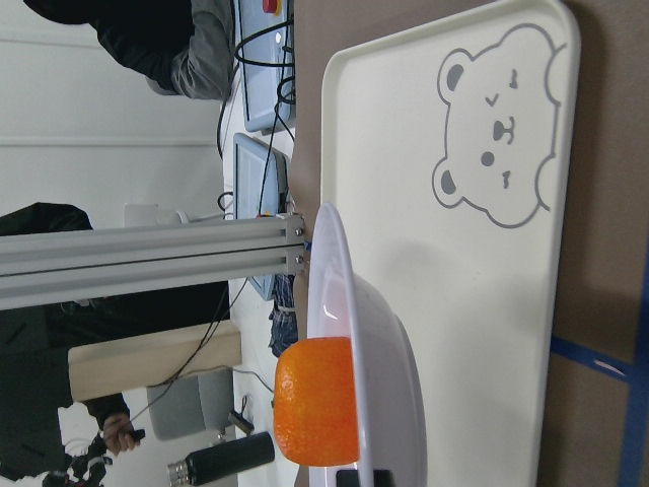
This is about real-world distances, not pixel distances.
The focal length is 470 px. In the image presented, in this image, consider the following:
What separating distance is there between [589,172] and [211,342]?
108.8 cm

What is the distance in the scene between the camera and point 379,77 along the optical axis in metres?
0.387

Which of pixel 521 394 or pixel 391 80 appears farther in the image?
pixel 391 80

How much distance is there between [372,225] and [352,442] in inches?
9.76

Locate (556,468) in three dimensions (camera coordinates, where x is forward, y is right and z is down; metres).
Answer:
(0.273, 0.135, 0.132)

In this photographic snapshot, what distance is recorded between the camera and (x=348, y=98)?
434 mm

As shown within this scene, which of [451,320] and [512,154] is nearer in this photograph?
[512,154]

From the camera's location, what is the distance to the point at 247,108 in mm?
933

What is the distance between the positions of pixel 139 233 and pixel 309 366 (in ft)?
1.039

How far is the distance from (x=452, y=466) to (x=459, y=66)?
287 millimetres

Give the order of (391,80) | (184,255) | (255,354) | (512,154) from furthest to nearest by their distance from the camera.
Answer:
(255,354) → (184,255) → (391,80) → (512,154)

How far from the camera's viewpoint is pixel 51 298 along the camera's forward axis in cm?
43.0

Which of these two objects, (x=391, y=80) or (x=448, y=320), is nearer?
(x=448, y=320)

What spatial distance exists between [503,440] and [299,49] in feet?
1.397

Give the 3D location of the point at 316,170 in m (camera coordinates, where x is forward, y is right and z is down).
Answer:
(0.504, -0.010, -0.076)

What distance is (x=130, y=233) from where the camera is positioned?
0.452m

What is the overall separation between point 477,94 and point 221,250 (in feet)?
1.022

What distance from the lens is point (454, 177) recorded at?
1.055ft

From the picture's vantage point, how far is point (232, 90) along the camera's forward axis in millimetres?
1085

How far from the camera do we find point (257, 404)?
1150mm

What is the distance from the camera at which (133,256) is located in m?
0.455

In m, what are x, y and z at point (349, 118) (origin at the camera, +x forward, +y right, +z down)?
(0.435, 0.022, -0.115)

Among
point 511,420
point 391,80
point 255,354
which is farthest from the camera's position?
point 255,354
